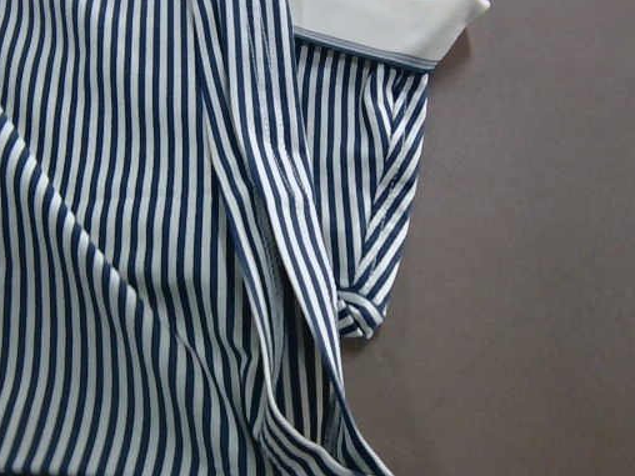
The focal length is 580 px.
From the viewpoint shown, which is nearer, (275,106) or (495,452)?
(495,452)

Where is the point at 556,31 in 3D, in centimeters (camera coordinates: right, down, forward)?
(11.6, -10.0, 28.7)

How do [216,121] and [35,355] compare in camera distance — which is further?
[216,121]

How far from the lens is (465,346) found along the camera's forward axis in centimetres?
22.2

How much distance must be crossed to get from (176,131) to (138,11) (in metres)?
0.070

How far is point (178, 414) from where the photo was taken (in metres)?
0.205

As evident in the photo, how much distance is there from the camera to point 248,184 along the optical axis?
233 millimetres

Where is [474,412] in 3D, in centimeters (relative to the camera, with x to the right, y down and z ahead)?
(5.7, 6.4, 21.2)

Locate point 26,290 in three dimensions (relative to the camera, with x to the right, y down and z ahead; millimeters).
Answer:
(-112, 20, 219)

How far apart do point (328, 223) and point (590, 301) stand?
0.356ft

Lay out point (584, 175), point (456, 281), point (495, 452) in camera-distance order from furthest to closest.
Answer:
point (584, 175) > point (456, 281) > point (495, 452)

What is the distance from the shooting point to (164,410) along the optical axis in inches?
8.07

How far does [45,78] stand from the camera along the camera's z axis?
25.9 centimetres

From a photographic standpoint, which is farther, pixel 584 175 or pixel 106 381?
pixel 584 175

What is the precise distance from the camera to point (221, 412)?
0.674 ft

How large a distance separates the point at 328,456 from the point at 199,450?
0.046 meters

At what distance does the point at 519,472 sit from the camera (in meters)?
0.204

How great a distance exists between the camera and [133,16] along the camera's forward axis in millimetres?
273

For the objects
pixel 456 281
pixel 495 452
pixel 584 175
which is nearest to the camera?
pixel 495 452

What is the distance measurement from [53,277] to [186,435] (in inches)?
3.14

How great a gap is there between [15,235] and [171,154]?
7.0 centimetres

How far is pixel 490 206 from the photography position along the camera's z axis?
0.811ft

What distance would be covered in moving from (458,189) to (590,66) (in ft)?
0.312
